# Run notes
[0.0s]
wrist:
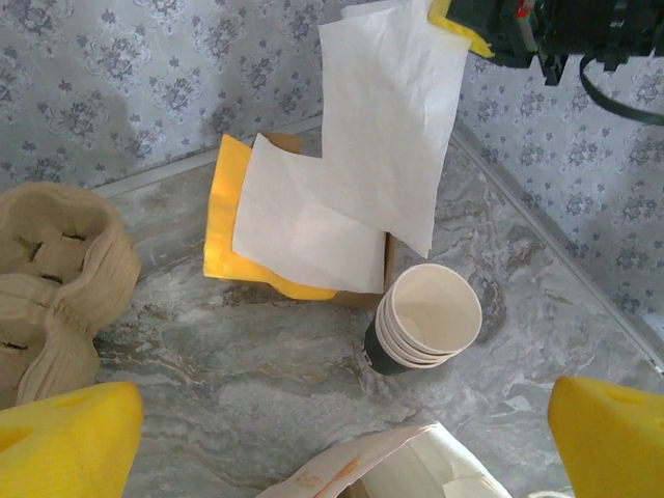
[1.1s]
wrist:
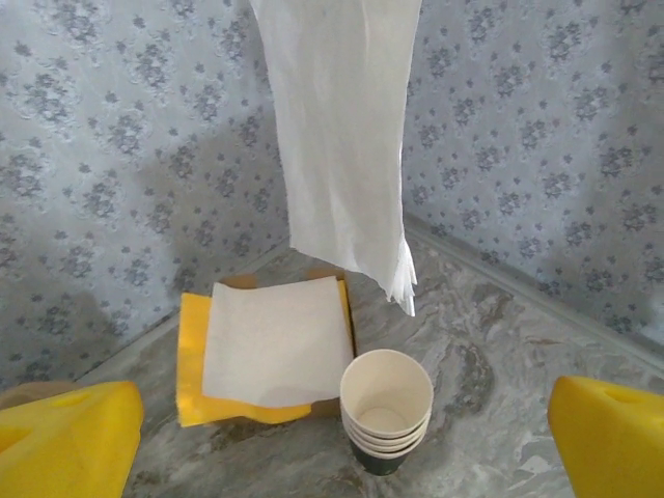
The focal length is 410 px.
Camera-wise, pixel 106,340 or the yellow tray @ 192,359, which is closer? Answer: the yellow tray @ 192,359
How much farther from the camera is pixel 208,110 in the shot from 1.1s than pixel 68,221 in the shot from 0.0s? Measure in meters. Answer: 0.170 metres
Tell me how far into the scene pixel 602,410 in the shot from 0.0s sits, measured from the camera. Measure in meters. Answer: approx. 0.075 metres
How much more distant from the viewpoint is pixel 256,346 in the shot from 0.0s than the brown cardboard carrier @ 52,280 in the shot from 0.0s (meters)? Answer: approx. 0.116 metres
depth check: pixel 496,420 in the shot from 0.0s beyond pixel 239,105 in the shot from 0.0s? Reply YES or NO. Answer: NO
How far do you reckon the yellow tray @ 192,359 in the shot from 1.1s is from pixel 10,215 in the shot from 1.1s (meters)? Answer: approx. 0.257 metres
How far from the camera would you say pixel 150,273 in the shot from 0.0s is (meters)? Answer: approx. 0.492 metres
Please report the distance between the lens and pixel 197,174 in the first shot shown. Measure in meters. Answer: approx. 0.575 metres
